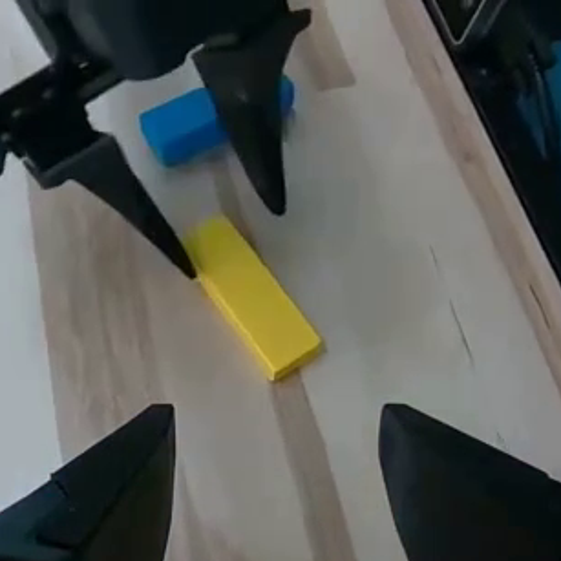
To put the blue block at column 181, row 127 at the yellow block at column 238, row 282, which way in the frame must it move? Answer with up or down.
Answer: down
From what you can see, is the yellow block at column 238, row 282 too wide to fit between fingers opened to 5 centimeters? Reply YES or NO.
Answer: NO
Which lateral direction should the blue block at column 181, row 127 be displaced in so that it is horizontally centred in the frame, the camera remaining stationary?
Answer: right
